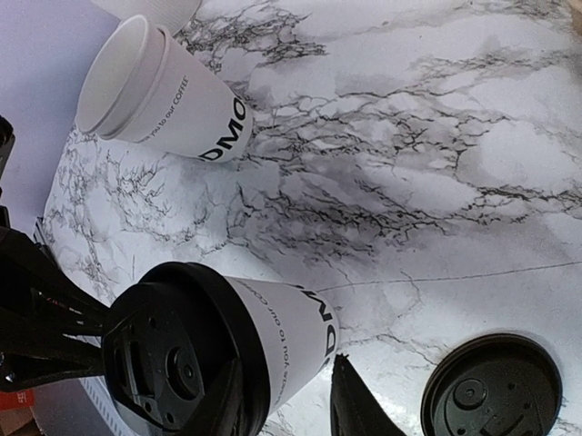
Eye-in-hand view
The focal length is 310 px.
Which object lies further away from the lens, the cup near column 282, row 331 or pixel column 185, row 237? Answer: pixel column 185, row 237
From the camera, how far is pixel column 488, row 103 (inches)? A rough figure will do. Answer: 7 inches
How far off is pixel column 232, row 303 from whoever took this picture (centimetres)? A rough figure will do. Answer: 11 centimetres
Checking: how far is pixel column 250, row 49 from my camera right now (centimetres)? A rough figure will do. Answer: 28 centimetres
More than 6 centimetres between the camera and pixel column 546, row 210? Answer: yes
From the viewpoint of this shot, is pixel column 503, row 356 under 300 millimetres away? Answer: yes
